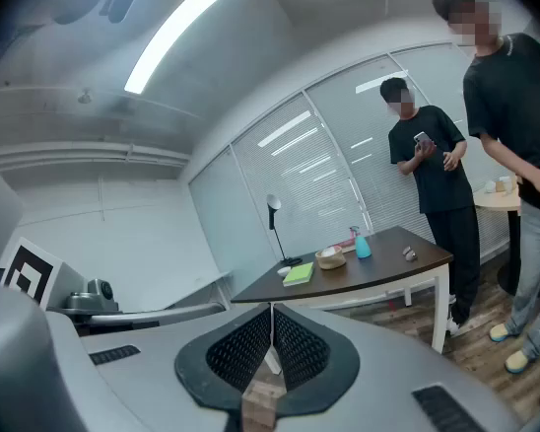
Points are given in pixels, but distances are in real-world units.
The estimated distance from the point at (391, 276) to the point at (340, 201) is three feet.
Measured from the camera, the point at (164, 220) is six feet away.
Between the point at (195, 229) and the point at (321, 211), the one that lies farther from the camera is the point at (195, 229).
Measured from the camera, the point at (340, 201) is four feet away.
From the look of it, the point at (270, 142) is five feet from the camera.
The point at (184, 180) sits eight feet from the camera.
